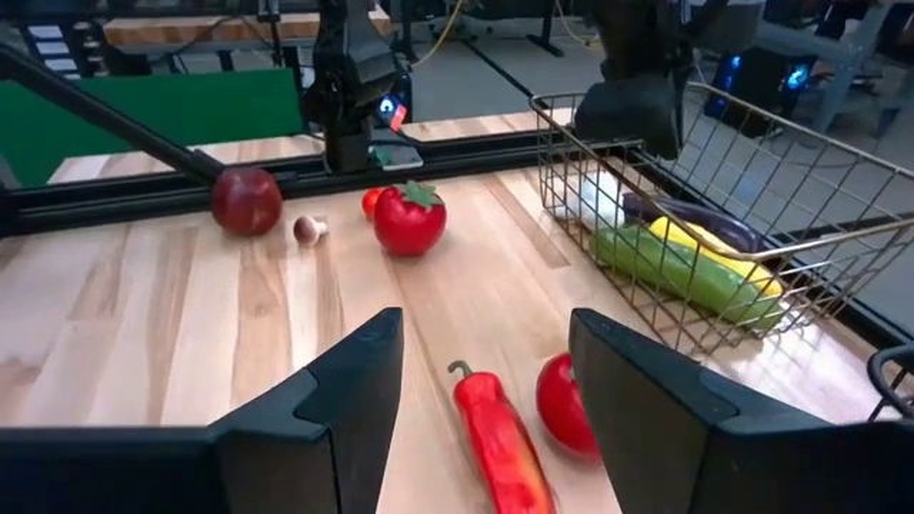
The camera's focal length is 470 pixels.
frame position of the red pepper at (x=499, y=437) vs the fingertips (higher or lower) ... Lower.
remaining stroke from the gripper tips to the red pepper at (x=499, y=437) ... 0.118 m.
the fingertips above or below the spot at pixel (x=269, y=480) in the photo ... Above.
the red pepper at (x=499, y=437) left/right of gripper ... Right.
